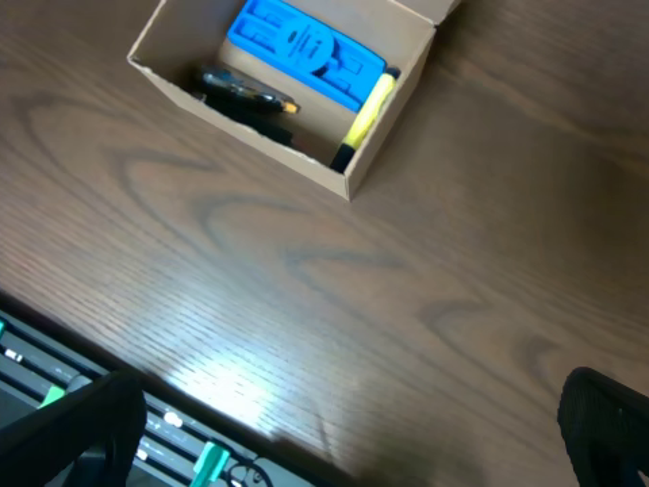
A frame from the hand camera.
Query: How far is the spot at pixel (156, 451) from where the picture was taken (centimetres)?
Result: It's 39.2 cm away.
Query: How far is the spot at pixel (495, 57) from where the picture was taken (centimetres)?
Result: It's 41.4 cm away.
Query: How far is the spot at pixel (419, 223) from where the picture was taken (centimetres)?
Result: It's 40.8 cm away.
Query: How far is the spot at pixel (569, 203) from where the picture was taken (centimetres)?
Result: It's 39.9 cm away.
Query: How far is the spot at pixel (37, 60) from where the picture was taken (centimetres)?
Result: It's 44.6 cm away.
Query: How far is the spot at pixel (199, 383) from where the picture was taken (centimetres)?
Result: It's 41.2 cm away.
